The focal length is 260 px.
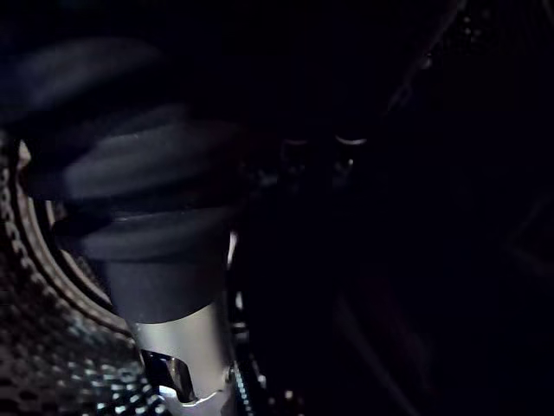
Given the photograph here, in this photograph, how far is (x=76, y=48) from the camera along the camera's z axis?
0.115ft

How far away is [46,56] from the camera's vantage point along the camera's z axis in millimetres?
35

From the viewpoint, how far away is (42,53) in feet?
0.113

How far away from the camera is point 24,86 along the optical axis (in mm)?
37

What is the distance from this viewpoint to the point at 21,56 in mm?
35
